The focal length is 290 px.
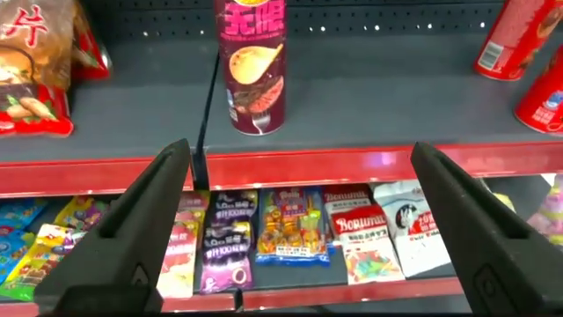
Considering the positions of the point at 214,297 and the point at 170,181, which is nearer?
the point at 170,181

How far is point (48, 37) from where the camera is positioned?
34.7cm

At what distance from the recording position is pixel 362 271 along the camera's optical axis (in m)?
0.625

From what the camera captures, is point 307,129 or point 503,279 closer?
point 503,279

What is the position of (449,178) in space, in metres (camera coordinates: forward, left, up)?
(0.099, -0.059, -0.005)

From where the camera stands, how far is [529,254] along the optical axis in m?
0.071

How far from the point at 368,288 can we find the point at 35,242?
0.776 metres

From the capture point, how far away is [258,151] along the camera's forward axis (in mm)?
309

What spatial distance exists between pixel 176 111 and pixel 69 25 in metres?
0.189

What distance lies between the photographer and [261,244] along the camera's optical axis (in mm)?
641

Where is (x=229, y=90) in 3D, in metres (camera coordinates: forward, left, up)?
(0.291, 0.051, 0.074)

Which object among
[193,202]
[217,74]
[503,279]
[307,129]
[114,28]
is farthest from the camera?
[193,202]

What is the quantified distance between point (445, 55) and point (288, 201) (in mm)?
445

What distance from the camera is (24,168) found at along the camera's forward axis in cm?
30.8

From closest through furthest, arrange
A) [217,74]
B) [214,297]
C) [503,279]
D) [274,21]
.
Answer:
1. [503,279]
2. [274,21]
3. [217,74]
4. [214,297]

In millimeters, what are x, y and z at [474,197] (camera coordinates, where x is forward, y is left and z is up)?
(92, -63, -11)

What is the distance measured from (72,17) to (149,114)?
7.06 inches

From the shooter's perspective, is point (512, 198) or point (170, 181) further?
point (512, 198)

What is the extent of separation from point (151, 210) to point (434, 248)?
0.708 metres

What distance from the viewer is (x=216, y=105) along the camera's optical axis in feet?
1.199

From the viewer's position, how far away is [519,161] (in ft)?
1.053

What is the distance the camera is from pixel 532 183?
80.4cm

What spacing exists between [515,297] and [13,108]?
1.486ft
